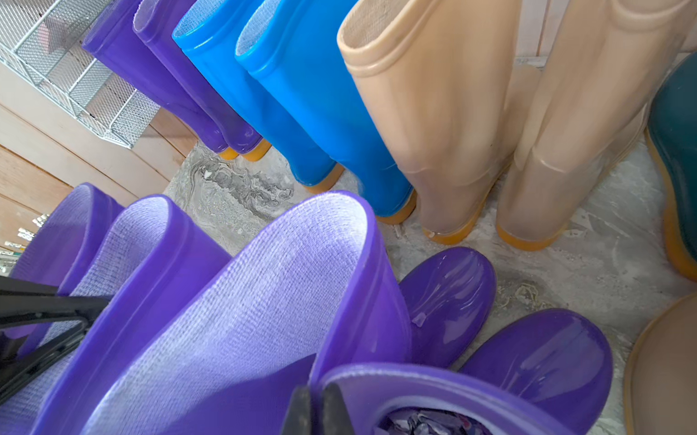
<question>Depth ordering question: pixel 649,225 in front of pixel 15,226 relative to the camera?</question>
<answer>Yes.</answer>
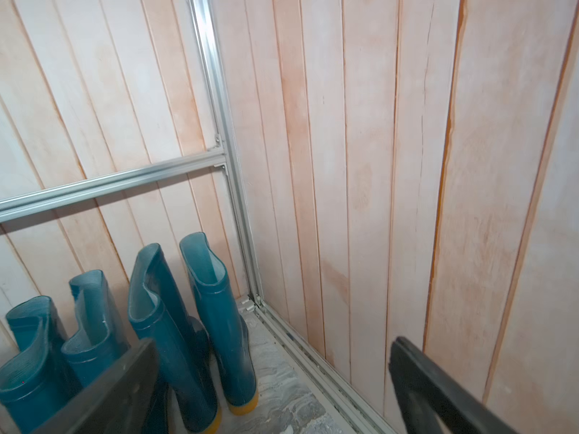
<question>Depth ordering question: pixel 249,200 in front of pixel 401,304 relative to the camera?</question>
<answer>No.</answer>
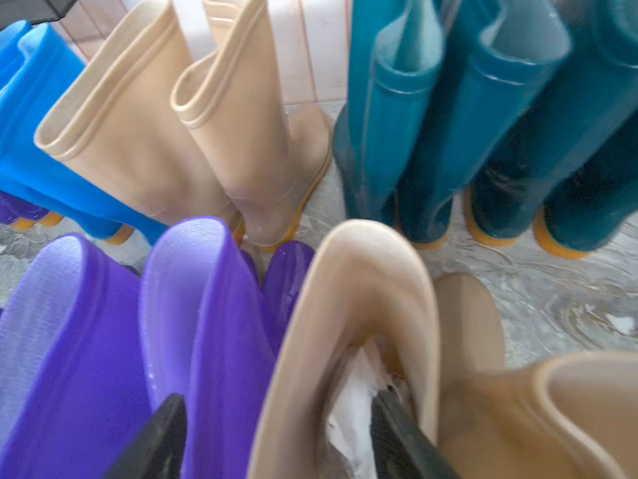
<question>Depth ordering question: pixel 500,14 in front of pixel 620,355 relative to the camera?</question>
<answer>No.</answer>
